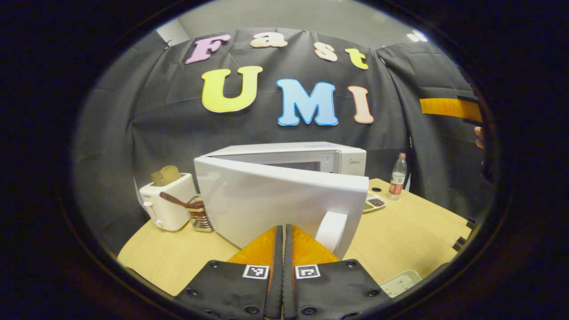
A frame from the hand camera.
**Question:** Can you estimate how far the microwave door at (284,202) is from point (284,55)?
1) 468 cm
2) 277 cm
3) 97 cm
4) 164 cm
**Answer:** 3) 97 cm

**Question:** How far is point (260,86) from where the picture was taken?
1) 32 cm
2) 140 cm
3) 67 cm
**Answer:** 3) 67 cm

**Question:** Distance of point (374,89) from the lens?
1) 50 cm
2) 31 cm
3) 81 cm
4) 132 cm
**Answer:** 3) 81 cm

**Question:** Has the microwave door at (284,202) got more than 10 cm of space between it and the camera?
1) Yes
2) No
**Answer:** 1) Yes

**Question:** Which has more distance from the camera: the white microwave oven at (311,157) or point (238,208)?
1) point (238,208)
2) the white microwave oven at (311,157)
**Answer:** 2) the white microwave oven at (311,157)

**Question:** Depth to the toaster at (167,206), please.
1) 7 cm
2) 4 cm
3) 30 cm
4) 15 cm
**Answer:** 3) 30 cm

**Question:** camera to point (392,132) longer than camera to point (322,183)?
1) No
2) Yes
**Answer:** 2) Yes

